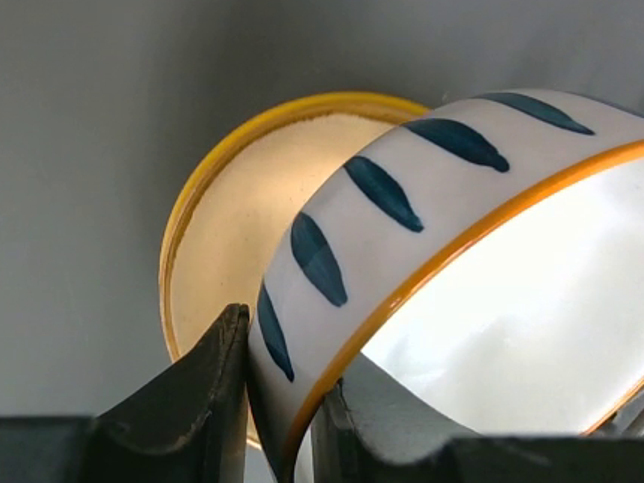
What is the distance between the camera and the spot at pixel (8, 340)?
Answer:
24.5 cm
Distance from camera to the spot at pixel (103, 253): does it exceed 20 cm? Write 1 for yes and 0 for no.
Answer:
1
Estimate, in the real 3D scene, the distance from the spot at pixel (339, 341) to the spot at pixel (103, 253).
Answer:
17.8 cm
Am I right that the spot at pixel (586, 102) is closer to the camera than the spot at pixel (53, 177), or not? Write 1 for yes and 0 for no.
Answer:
1
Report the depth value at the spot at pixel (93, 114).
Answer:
22.8 cm
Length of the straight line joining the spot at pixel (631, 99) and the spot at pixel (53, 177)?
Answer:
23.7 cm
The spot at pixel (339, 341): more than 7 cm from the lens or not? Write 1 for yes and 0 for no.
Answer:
1
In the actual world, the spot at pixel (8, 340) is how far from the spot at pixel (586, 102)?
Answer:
24.1 cm
